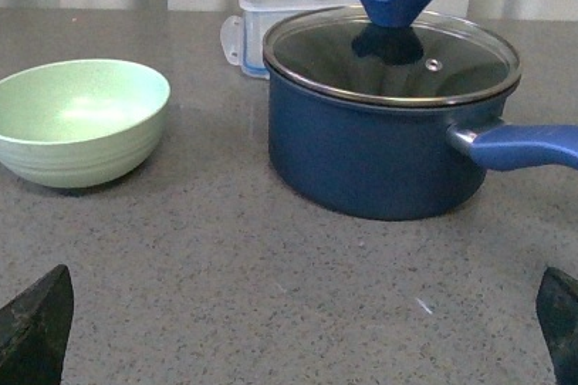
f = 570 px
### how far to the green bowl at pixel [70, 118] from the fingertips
14.9in

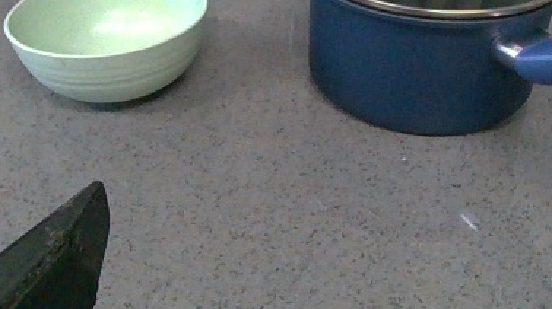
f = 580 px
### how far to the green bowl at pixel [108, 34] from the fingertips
14.9in

